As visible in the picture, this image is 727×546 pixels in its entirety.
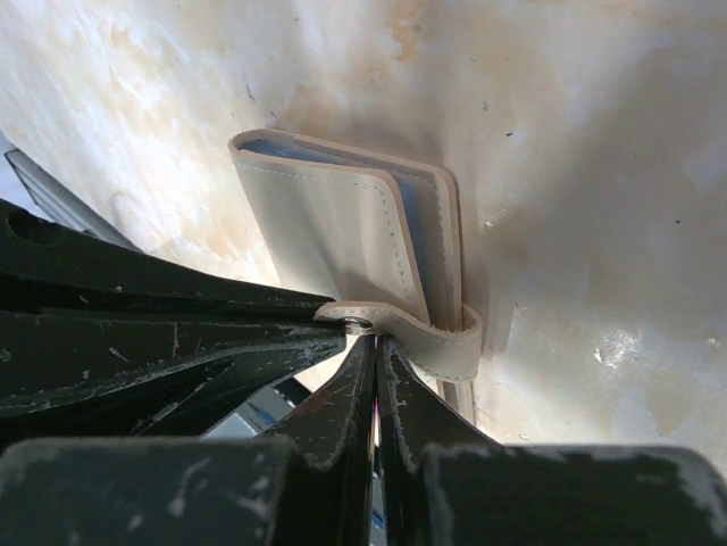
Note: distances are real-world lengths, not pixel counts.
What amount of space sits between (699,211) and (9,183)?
763 millimetres

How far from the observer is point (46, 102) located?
1.145ft

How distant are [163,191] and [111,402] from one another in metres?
0.183

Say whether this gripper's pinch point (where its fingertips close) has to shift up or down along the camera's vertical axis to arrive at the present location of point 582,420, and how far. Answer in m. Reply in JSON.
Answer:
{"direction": "down", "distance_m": 0.018}

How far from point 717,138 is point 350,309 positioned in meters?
0.092

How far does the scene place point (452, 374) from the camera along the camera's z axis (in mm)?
138

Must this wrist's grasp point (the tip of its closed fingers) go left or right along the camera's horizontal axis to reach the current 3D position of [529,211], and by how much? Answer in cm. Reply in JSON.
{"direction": "right", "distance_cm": 3.1}

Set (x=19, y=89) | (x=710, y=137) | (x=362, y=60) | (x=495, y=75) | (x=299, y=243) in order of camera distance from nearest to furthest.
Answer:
(x=710, y=137) → (x=495, y=75) → (x=362, y=60) → (x=299, y=243) → (x=19, y=89)

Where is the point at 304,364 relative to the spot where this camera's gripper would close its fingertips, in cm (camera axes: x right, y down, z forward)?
(-2.1, 0.5, -0.5)

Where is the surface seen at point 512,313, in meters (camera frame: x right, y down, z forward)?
(0.039, 0.010, 0.125)

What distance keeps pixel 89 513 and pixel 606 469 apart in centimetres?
3.3

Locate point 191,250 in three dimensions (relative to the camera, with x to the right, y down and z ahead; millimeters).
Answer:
(-102, -13, 300)

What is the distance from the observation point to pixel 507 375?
0.142 metres

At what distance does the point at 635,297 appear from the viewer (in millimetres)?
96

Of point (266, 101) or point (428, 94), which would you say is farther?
point (266, 101)

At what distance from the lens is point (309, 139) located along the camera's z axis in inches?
5.62

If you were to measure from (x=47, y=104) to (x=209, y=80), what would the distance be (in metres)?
0.248

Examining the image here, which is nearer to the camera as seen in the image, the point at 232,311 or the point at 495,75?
the point at 495,75

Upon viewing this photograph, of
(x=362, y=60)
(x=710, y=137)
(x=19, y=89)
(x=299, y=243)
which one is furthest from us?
(x=19, y=89)

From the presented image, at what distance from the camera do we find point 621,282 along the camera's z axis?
0.096m

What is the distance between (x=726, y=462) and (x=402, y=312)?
0.265 feet

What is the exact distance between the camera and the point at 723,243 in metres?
0.078

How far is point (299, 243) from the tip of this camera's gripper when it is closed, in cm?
3.8

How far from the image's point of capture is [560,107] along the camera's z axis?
0.283ft

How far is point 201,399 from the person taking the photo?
133mm

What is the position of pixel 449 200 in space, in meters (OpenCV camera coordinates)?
(0.020, -0.017, 0.116)
